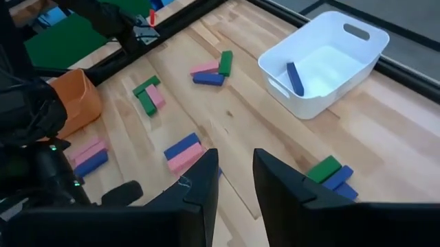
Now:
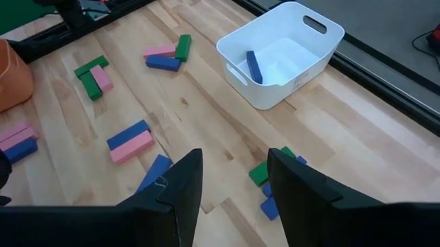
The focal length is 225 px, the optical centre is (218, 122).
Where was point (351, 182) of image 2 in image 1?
[404, 191]
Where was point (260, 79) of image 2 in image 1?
[301, 91]
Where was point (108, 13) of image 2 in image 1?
[158, 37]
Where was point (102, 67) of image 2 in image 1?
[155, 86]
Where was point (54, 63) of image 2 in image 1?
[116, 84]
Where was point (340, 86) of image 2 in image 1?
[387, 92]
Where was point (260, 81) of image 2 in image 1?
[301, 94]
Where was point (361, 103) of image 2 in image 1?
[412, 109]
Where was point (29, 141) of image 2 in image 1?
[102, 153]
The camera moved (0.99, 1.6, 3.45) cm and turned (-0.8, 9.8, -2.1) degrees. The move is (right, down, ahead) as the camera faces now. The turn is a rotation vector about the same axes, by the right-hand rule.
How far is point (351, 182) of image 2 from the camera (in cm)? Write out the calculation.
Match in image 1: (404, 191)
Lens distortion: small
Corrected for the turn = (404, 191) rotated by (0.8, -9.8, 2.1) degrees = (344, 185)
Shift in x = 344 - 351 = -7 px, too small to triangulate
Estimated depth ≈ 32.7 cm
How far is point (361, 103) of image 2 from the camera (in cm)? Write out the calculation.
Match in image 1: (412, 109)
Lens distortion: small
Corrected for the turn = (412, 109) rotated by (0.8, -9.8, 2.1) degrees = (353, 113)
Shift in y = 113 - 103 = 10 px
Pixels from centre = 113 - 122 = -9 px
Depth = (focal length × move down - pixels from centre × move ahead) / shift = (225 × 1.6 - (-9) × 3.45) / 10 = (360 - (-31.05)) / 10 = 391.05 / 10 = 39.1 cm
